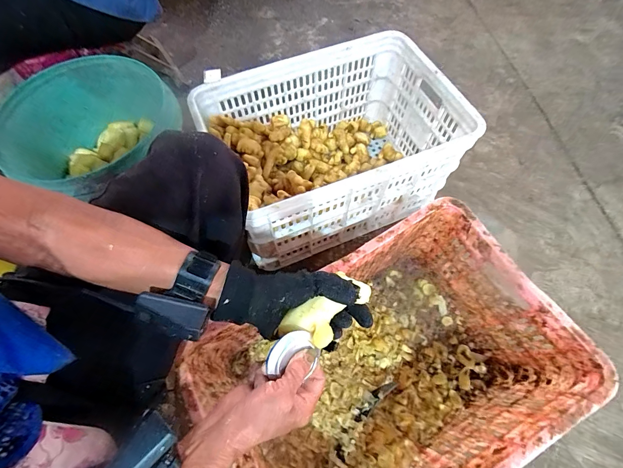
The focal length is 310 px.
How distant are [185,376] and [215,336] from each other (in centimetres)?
6.5

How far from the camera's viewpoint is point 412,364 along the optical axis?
2.133 ft

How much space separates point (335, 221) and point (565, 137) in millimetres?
794

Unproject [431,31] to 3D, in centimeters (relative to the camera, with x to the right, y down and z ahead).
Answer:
(44.9, -75.3, 114.6)

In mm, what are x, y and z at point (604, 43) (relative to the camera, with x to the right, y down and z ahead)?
(1032, -671, 1083)

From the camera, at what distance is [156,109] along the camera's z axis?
670mm

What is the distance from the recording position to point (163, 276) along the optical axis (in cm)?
32.4

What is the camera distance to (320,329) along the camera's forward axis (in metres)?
0.344

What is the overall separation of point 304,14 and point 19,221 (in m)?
1.278

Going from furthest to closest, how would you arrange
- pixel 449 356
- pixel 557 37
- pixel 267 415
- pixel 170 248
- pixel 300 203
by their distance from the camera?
pixel 557 37, pixel 449 356, pixel 300 203, pixel 170 248, pixel 267 415

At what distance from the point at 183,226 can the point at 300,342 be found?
7.73 inches

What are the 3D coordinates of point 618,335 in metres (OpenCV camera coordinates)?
(0.689, 0.228, 0.690)

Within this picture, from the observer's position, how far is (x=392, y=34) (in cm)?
70.6

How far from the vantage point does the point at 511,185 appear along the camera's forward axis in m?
0.866

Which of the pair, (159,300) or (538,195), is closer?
(159,300)

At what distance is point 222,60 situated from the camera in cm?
111.1

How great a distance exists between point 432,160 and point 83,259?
58.1 centimetres

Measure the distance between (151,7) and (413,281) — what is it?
0.931 meters

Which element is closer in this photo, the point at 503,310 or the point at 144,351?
the point at 144,351

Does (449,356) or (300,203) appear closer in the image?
(300,203)

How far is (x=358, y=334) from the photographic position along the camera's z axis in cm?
66.9

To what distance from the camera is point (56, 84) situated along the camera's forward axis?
1.949 feet

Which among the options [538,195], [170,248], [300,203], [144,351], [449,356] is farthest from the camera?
[538,195]
